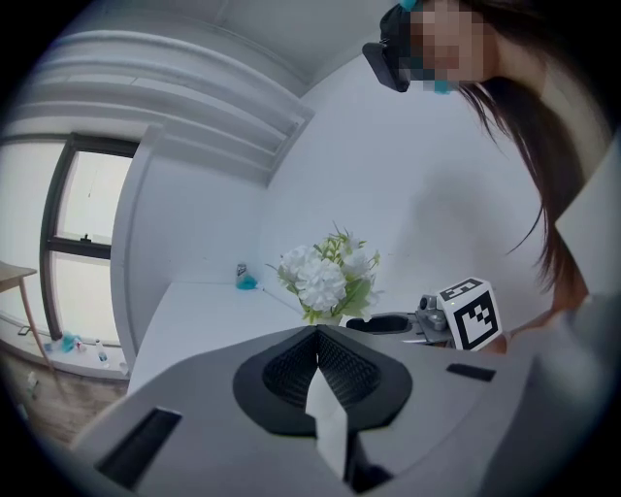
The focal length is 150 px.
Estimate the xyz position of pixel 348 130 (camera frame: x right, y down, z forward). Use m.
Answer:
(0.175, -0.560, 0.578)

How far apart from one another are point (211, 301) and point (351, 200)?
83.8 centimetres

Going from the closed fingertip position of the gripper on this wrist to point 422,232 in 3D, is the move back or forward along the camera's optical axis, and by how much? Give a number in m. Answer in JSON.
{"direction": "forward", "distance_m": 0.242}

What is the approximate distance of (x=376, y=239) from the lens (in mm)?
452

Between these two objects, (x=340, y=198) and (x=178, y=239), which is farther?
(x=178, y=239)

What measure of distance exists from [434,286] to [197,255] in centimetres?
115.1

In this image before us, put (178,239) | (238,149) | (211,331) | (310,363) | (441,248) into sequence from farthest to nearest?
(238,149) > (178,239) > (211,331) > (441,248) > (310,363)

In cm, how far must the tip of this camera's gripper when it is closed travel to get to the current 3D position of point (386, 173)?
52.2

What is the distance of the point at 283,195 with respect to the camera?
886 mm

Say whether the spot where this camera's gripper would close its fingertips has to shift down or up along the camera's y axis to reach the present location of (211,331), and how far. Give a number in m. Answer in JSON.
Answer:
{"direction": "down", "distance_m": 0.258}

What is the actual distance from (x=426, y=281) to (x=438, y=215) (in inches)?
7.22

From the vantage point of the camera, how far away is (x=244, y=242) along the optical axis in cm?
99.5

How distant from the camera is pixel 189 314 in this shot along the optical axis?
0.49 meters

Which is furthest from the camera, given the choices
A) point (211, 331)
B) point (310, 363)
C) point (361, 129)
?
point (361, 129)

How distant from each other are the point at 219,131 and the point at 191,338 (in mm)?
1190

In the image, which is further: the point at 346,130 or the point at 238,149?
the point at 238,149

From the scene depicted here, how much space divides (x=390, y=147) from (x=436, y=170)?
0.19 m

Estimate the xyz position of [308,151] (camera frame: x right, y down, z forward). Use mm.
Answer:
(-24, -567, 775)

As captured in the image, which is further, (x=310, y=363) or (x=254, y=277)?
(x=254, y=277)

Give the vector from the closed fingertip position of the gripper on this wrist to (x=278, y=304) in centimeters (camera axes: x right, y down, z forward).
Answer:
(-19.2, 26.1, 66.0)

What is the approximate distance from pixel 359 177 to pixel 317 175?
0.25 m

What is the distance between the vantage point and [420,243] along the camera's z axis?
13.91 inches

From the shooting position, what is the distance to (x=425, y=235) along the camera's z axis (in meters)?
0.34

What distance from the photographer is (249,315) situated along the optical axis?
609mm

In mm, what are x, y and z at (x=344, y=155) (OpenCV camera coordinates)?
(147, -412, 584)

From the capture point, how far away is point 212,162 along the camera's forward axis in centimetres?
77.0

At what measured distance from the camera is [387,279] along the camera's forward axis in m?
0.41
